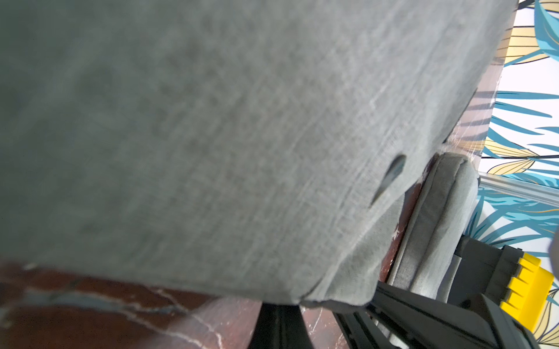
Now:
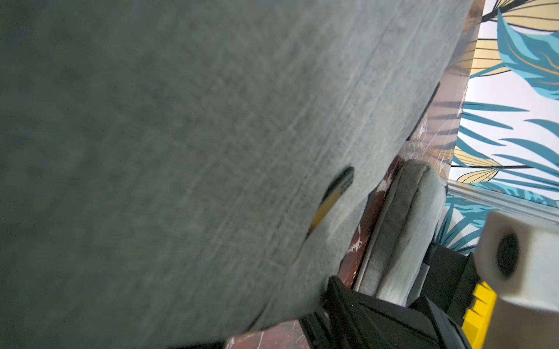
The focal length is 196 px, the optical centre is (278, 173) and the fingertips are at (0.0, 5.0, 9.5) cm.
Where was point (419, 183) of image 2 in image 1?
[456, 175]
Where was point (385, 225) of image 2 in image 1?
[422, 216]
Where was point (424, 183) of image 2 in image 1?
[462, 175]
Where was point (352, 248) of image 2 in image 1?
[391, 237]
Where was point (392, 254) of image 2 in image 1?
[429, 243]
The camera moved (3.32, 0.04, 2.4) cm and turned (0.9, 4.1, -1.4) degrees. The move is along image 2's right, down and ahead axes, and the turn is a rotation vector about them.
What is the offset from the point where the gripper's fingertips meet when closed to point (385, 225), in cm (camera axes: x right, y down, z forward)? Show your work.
Same point in image 1: (422, 216)
Lens distortion: small
With the camera's turn undone = (422, 216) rotated by (-0.9, -4.1, 1.4) degrees = (401, 220)
Parallax in x = 401 - 385 = 16 px
Pixels from centre = 401 - 278 = 123 px
Depth = (focal length * move right - pixels from centre * move ahead) / parallax = (196 * 3.32 - 123 * 2.4) / 16 = (650.72 - 295.2) / 16 = 355.52 / 16 = 22.2 cm
Right of the camera ~ 12.1 cm
Down from the camera ~ 5.5 cm
From the fingertips = (right, down, depth) - fingertips = (12.1, 5.5, 22.2) - (0.0, 5.0, 9.5) = (12.1, 0.5, 12.7) cm
If I closed now, would that point be between the fingertips? no
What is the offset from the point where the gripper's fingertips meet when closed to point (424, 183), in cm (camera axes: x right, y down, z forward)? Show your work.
Same point in image 1: (462, 175)
Lens distortion: small
With the camera's turn undone = (462, 175) rotated by (-0.9, -4.1, 1.4) degrees = (437, 182)
Parallax in x = 437 - 424 = 13 px
Pixels from centre = 437 - 278 = 159 px
Depth = (focal length * move right - pixels from centre * move ahead) / parallax = (196 * 3.32 - 159 * 2.4) / 13 = (650.72 - 381.6) / 13 = 269.12 / 13 = 20.7 cm
Right of the camera = (x - centre x) * depth / focal length = (424 - 278) * 20.7 / 196 = 15.4 cm
Down from the camera = (y - centre y) * depth / focal length = (183 - 173) * 20.7 / 196 = 1.1 cm
From the fingertips = (right, down, depth) - fingertips = (15.4, 1.1, 20.7) - (0.0, 5.0, 9.5) = (15.4, -3.9, 11.2) cm
If I closed now, would that point be between the fingertips? no
